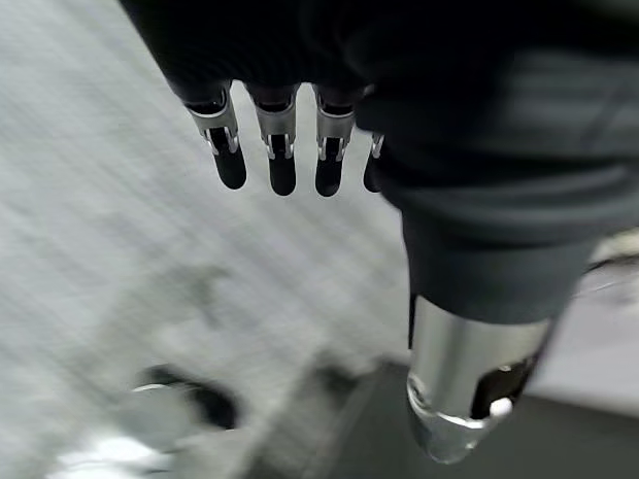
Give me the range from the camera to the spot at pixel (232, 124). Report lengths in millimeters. Somewhere near 154 mm.
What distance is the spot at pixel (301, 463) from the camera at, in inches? Looks like 24.5 in.
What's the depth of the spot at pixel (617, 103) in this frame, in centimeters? It's 4.4 cm away.
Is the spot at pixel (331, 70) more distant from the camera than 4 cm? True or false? true
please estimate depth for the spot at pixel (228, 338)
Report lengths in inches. Maybe 24.7 in.
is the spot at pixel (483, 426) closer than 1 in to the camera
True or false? false
